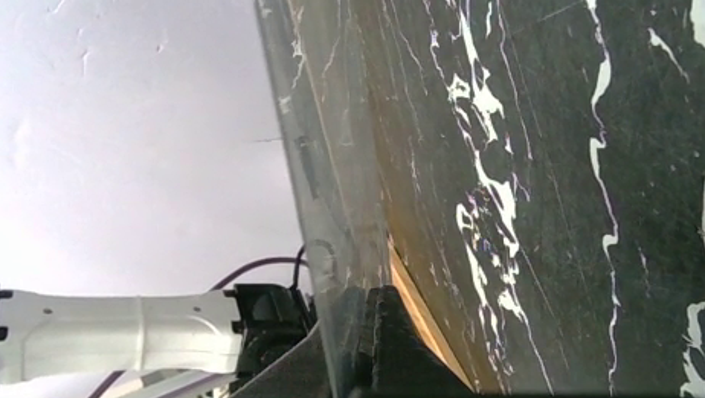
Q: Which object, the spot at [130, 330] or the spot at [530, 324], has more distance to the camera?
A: spot at [130, 330]
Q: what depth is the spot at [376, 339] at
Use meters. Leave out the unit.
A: 0.106
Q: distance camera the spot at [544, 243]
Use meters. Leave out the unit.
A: 0.188
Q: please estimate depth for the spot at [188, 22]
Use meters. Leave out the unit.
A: 0.787
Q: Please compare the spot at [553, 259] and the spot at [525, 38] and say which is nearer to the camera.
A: spot at [525, 38]
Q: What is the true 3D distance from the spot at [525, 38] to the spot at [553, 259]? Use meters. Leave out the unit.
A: 0.065
